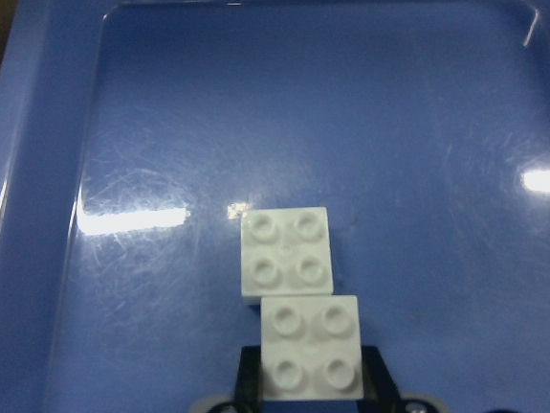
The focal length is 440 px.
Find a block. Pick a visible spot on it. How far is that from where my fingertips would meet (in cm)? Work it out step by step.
Where the fingertips would meet: at (310, 377), depth ≈ 16.0 cm
Block: at (311, 350), depth ≈ 14.2 cm
Forward = object depth − fingertip depth = 14.2 − 16.0 = -1.8 cm
Right of the fingertips ≈ -0.1 cm
Down from the fingertips ≈ -1.5 cm
Straight-line distance = √(forward² + right² + down²) = √((-1.8)² + (-0.1)² + (-1.5)²) = 2.3 cm
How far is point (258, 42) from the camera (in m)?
0.215
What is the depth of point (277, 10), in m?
0.222
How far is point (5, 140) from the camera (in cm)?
16.5
